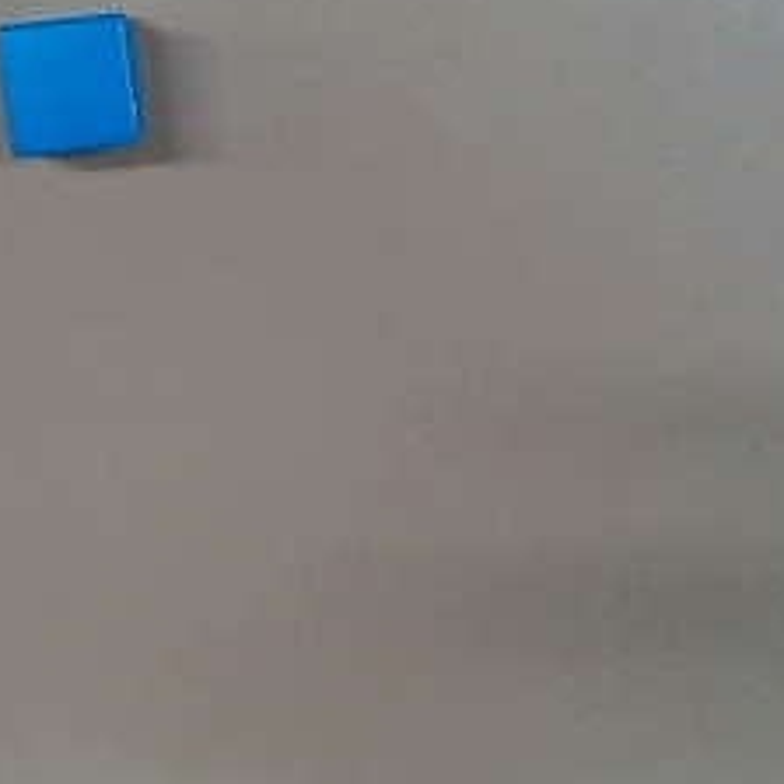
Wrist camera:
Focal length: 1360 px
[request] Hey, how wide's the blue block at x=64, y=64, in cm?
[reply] About 5.0 cm, judging by the image.
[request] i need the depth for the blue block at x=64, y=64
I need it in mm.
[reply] That's 515 mm.
